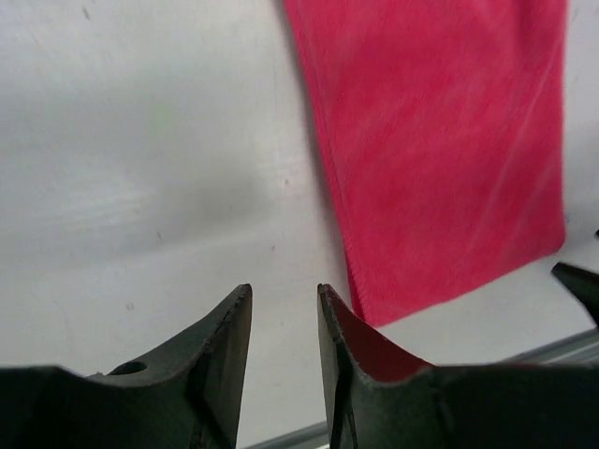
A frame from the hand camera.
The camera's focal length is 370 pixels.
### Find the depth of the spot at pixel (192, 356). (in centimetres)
7.8 cm

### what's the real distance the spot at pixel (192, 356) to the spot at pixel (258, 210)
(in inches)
5.2 in

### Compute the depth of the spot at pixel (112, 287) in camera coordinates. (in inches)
7.8 in

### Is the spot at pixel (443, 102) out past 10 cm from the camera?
yes

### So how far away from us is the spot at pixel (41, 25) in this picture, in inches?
5.8 in

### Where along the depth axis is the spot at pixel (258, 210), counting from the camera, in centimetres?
20.5 cm

